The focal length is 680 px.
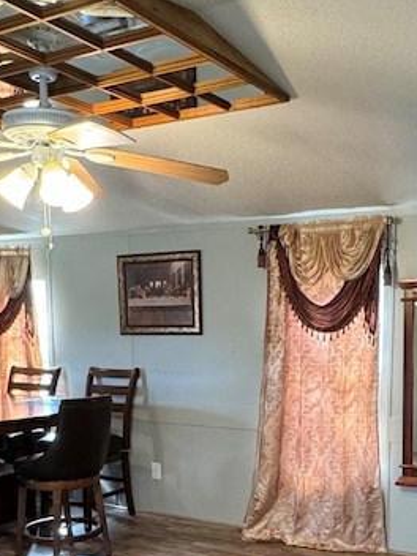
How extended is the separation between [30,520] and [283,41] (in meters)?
3.65

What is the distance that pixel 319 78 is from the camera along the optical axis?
9.09 ft

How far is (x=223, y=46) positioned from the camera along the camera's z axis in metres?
2.58

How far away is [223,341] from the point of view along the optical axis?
15.8ft

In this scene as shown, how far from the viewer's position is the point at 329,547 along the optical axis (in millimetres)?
4088

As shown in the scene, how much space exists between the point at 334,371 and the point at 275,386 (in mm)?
426

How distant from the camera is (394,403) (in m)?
4.08

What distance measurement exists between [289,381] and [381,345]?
2.19 ft

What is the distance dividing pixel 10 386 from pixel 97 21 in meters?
3.48

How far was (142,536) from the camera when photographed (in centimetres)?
450

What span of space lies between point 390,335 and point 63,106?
7.28 ft

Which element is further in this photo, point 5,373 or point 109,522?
point 5,373

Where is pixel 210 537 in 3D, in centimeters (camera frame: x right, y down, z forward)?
(1, 178, 441)

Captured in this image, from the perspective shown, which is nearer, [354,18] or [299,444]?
[354,18]

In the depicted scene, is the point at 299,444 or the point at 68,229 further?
the point at 68,229

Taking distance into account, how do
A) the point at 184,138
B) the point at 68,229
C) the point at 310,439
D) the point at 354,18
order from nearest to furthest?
the point at 354,18 < the point at 184,138 < the point at 310,439 < the point at 68,229

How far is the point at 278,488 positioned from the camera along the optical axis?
443cm

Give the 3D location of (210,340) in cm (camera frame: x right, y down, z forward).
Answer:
(2, 46, 487)

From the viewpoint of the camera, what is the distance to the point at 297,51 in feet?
8.49

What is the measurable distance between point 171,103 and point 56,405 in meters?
2.12

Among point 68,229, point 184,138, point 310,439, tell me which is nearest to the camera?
point 184,138

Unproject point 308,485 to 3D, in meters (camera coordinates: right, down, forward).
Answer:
(0.66, 1.38, 4.29)

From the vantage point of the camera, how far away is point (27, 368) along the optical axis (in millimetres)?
5602
